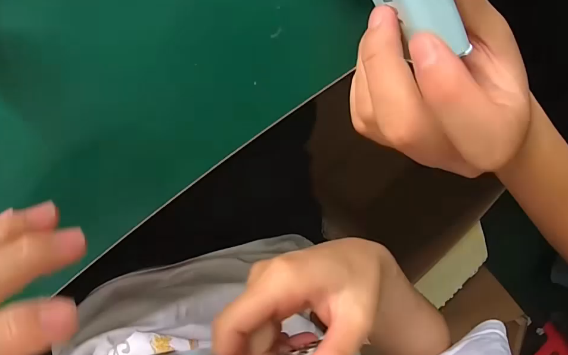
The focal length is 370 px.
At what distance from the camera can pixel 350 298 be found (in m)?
0.181

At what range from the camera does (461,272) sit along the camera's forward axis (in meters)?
0.960

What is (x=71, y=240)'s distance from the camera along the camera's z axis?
0.107 meters

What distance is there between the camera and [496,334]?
0.898 ft

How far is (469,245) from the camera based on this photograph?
93.2cm

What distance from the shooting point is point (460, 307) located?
99.4 cm

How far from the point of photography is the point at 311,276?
17.8 centimetres

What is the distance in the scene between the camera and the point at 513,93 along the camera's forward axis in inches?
5.42

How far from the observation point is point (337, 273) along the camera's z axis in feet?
0.611
